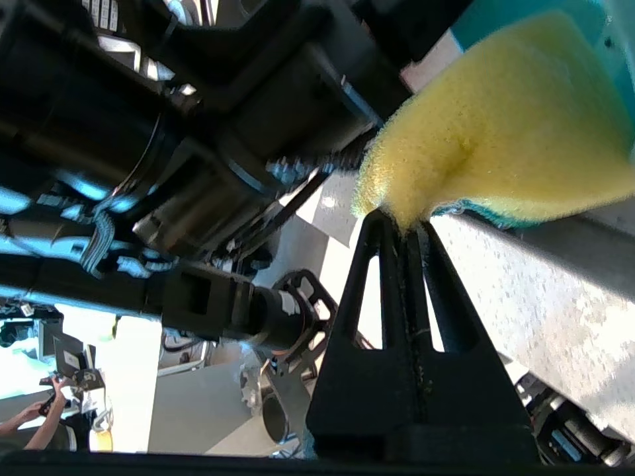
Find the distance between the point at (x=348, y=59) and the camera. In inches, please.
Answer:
5.8 in
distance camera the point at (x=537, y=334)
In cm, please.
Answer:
35.1 cm
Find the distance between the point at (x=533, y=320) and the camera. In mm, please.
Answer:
354 mm
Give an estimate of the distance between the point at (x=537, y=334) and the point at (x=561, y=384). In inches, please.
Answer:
1.7 in
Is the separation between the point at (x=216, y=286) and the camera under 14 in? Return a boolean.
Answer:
false
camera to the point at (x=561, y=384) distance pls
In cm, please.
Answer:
33.6 cm
